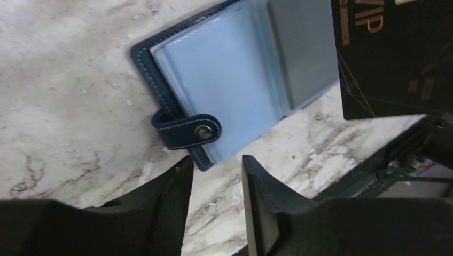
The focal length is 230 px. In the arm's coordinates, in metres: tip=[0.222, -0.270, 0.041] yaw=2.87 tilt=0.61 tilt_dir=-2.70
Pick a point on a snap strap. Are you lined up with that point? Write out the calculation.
Snap strap: pixel (187, 130)
Where the gripper would land, going straight down: (206, 147)
Error right in the picture ≈ -0.017 m
Error up in the picture ≈ 0.023 m
Picture right, in the arm's axes = (cos(yaw), sin(yaw)) = (cos(2.87), sin(2.87)) = (-0.963, 0.268)
Picture up, in the arm's axes = (-sin(yaw), cos(yaw)) = (-0.268, -0.963)
Move = error right × picture right + error up × picture up = -0.017 × (-0.963, 0.268) + 0.023 × (-0.268, -0.963) = (0.010, -0.027) m
Goal = tip + move = (0.222, -0.270) + (0.010, -0.027) = (0.232, -0.297) m
Length of the move = √(0.010² + (-0.027)²) = 0.029 m
Lined up (within 0.02 m)? 0.029 ≥ 0.02, so no
